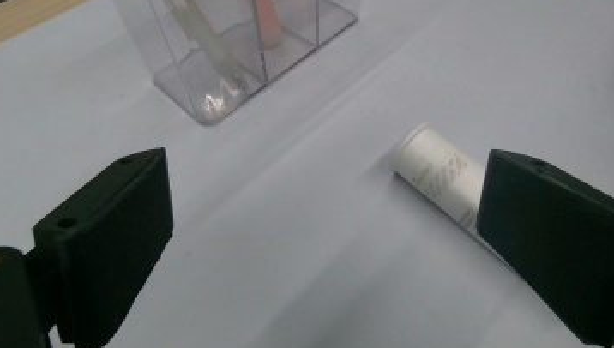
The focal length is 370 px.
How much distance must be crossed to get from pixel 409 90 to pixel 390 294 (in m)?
0.11

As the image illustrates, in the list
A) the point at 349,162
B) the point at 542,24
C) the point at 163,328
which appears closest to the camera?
the point at 163,328

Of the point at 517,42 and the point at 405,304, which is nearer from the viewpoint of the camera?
the point at 405,304

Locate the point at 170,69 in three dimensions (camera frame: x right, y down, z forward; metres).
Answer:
(-0.066, -0.051, 0.177)

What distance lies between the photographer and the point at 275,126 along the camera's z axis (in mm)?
199

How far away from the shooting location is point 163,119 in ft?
0.67

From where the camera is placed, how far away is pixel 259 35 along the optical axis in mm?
185

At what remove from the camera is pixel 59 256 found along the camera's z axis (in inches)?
2.41

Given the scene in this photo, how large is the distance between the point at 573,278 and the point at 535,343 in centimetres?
7.9

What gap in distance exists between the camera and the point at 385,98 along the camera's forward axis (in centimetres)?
20.6

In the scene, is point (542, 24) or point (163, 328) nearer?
point (163, 328)

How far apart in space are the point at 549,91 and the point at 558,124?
0.02 metres

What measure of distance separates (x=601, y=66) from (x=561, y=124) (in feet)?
0.19

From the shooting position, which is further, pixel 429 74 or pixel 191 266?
pixel 429 74

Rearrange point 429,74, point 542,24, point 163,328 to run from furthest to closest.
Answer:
point 542,24 > point 429,74 > point 163,328

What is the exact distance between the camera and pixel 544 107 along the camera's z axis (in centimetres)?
19.8

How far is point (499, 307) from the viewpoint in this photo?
14.5cm

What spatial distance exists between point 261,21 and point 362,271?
0.13 m

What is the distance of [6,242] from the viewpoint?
168 mm

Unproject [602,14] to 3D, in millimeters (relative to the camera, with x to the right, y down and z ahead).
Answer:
(189, -102, 238)

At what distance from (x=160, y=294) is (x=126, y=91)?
0.417 feet

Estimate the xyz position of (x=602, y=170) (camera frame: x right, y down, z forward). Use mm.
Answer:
(138, -2, 176)

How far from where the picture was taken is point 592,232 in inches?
2.84
